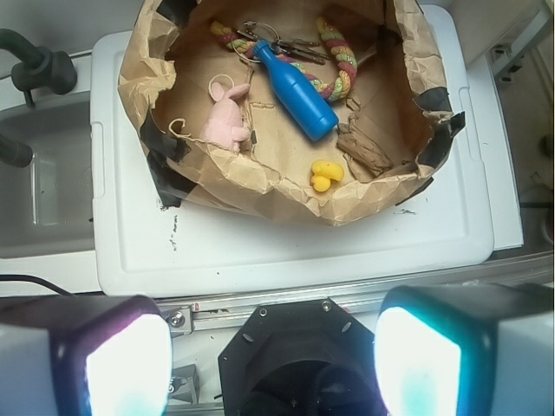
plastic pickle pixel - can't see any plastic pickle
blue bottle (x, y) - (295,90)
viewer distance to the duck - 27.4 cm
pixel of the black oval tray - not in frame
